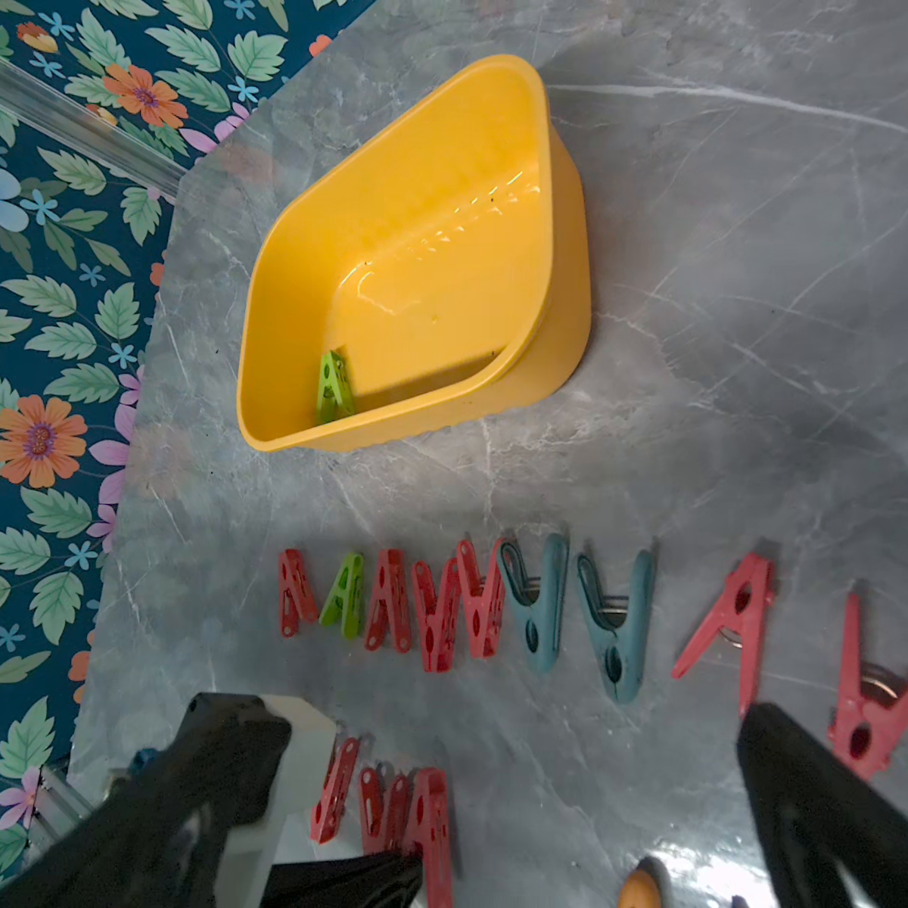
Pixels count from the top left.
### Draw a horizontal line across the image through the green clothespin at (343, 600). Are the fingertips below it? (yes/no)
Yes.

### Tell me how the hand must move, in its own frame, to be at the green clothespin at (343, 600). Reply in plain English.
Go 8.7 cm left, 14.1 cm down and 18.6 cm forward.

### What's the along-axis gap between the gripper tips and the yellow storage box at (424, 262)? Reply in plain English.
29.8 cm more.

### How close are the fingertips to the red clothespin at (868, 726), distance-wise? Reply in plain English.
14.9 cm.

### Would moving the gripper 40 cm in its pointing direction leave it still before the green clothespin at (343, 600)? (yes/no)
no

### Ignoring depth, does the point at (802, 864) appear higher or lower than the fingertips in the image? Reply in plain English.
The point at (802, 864) is lower in the image.

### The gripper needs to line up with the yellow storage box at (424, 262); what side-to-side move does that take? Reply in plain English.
Estimate: 3.9 cm left.

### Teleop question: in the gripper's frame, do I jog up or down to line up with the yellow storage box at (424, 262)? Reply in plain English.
Shift up.

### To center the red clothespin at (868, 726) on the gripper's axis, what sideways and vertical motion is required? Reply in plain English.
The alignment correction needed for the red clothespin at (868, 726) in the gripper's frame is 12.6 cm right and 6.4 cm down.

